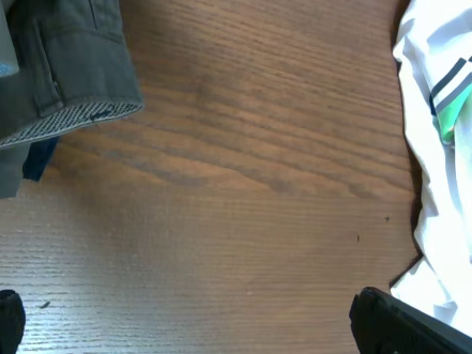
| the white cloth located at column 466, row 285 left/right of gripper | Right. |
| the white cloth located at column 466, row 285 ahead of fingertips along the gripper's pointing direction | 0.19 m. |
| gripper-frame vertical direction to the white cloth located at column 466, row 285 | Down. |
